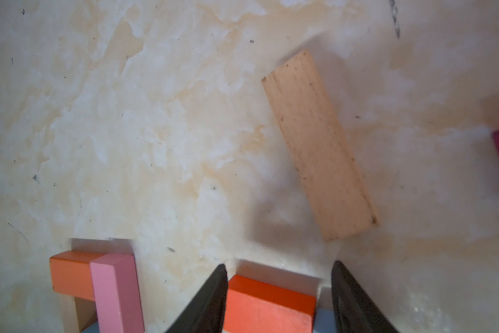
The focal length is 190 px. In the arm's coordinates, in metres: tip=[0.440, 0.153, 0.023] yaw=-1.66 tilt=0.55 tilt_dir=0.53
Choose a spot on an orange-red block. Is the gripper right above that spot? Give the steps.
Orange-red block: pixel (269, 313)
Spot straight below the gripper: (283, 266)
Gap right in the picture ≈ -0.003 m
Gap up in the picture ≈ -0.017 m
Picture right, in the arm's axes = (cos(yaw), sin(yaw)) = (cos(-1.66), sin(-1.66)) = (-0.089, -0.996)
Picture up, in the arm's axes = (-sin(yaw), cos(yaw)) = (0.996, -0.089)
Move = gap right × picture right + gap up × picture up = -0.003 × (-0.089, -0.996) + (-0.017) × (0.996, -0.089) = (-0.017, 0.005) m
Goal = tip + move = (0.440, 0.153) + (-0.017, 0.005) = (0.423, 0.158) m
Length of the move = √((-0.017)² + 0.005²) = 0.018 m
Lined up (within 0.02 m)? 0.018 < 0.02, so yes
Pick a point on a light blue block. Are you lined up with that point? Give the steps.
Light blue block: pixel (322, 317)
Spot straight below the gripper: (283, 266)
Gap right in the picture ≈ 0.022 m
Gap up in the picture ≈ -0.019 m
Picture right, in the arm's axes = (cos(yaw), sin(yaw)) = (cos(-1.66), sin(-1.66)) = (-0.089, -0.996)
Picture up, in the arm's axes = (-sin(yaw), cos(yaw)) = (0.996, -0.089)
Move = gap right × picture right + gap up × picture up = 0.022 × (-0.089, -0.996) + (-0.019) × (0.996, -0.089) = (-0.021, -0.020) m
Goal = tip + move = (0.440, 0.153) + (-0.021, -0.020) = (0.419, 0.133) m
Length of the move = √((-0.021)² + (-0.020)²) = 0.029 m
Lined up (within 0.02 m)? 0.029 ≥ 0.02, so no
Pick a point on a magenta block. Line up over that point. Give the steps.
Magenta block: pixel (113, 268)
Spot straight below the gripper: (283, 266)
Gap right in the picture ≈ -0.122 m
Gap up in the picture ≈ -0.018 m
Picture right, in the arm's axes = (cos(yaw), sin(yaw)) = (cos(-1.66), sin(-1.66)) = (-0.089, -0.996)
Picture up, in the arm's axes = (-sin(yaw), cos(yaw)) = (0.996, -0.089)
Move = gap right × picture right + gap up × picture up = -0.122 × (-0.089, -0.996) + (-0.018) × (0.996, -0.089) = (-0.007, 0.123) m
Goal = tip + move = (0.440, 0.153) + (-0.007, 0.123) = (0.433, 0.276) m
Length of the move = √((-0.007)² + 0.123²) = 0.123 m
Already lined up (within 0.02 m)? 0.123 ≥ 0.02, so no
